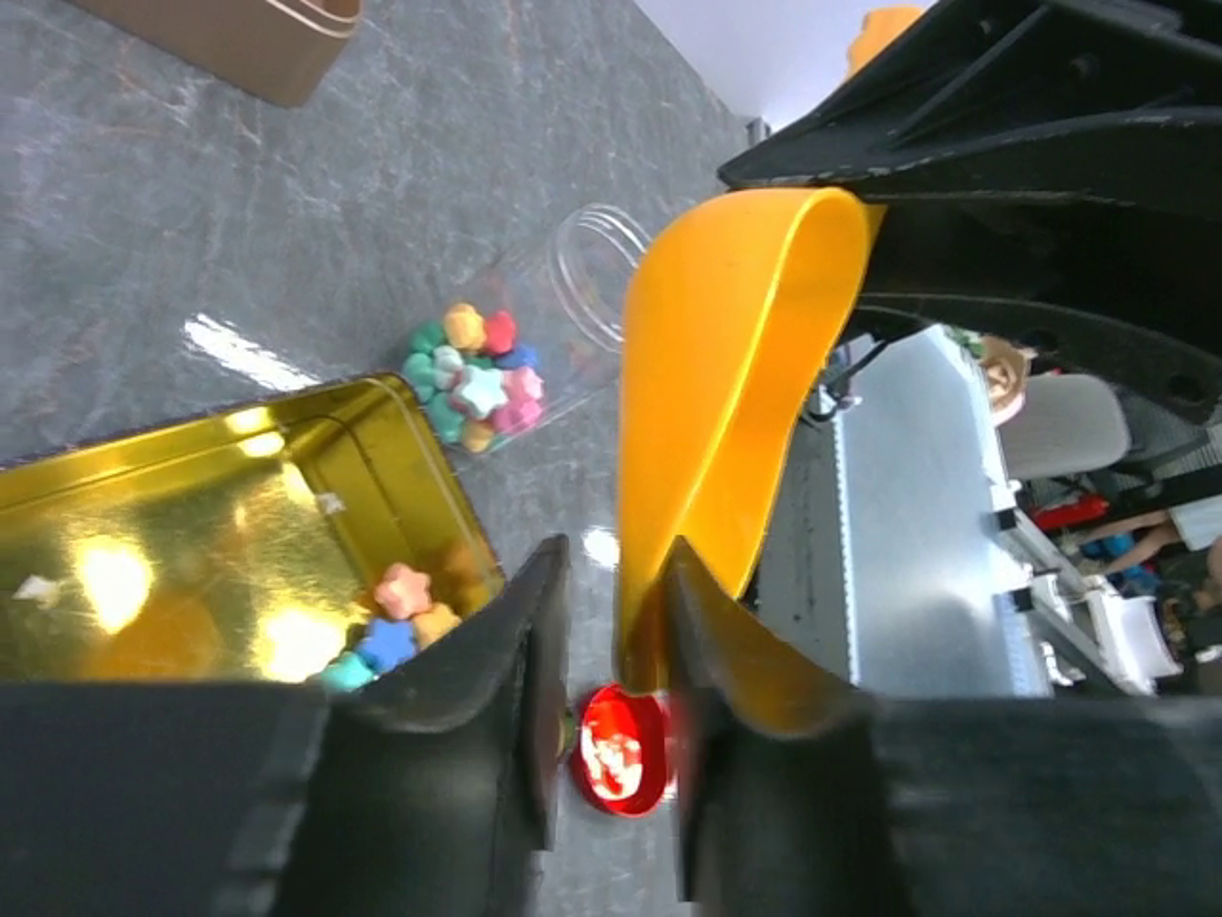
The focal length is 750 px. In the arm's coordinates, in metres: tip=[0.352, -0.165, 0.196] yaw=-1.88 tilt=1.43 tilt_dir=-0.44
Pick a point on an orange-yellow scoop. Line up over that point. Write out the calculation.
Orange-yellow scoop: pixel (745, 291)
Spot straight below the gripper: (276, 695)
Error right in the picture ≈ -0.003 m
Error up in the picture ≈ 0.040 m
Picture right, in the arm's axes = (cos(yaw), sin(yaw)) = (cos(-1.88), sin(-1.88)) = (-0.304, -0.953)
Picture up, in the arm's axes = (-sin(yaw), cos(yaw)) = (0.953, -0.304)
Move = error right · picture right + error up · picture up = -0.003 · (-0.304, -0.953) + 0.040 · (0.953, -0.304) = (0.039, -0.009) m
Goal = tip + move = (0.352, -0.165) + (0.039, -0.009) = (0.391, -0.174) m
Distance to move = √(0.039² + (-0.009)²) = 0.040 m
Lined up before moving (within 0.02 m)? 0.040 ≥ 0.02, so no
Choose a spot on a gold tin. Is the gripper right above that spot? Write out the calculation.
Gold tin: pixel (218, 545)
Spot straight below the gripper: (276, 695)
Error right in the picture ≈ -0.033 m
Error up in the picture ≈ 0.048 m
Picture right, in the arm's axes = (cos(yaw), sin(yaw)) = (cos(-1.88), sin(-1.88)) = (-0.304, -0.953)
Picture up, in the arm's axes = (-sin(yaw), cos(yaw)) = (0.953, -0.304)
Move = error right · picture right + error up · picture up = -0.033 · (-0.304, -0.953) + 0.048 · (0.953, -0.304) = (0.056, 0.017) m
Goal = tip + move = (0.352, -0.165) + (0.056, 0.017) = (0.408, -0.148) m
Distance to move = √(0.056² + 0.017²) = 0.059 m
Lined up (within 0.02 m)? 0.059 ≥ 0.02, so no
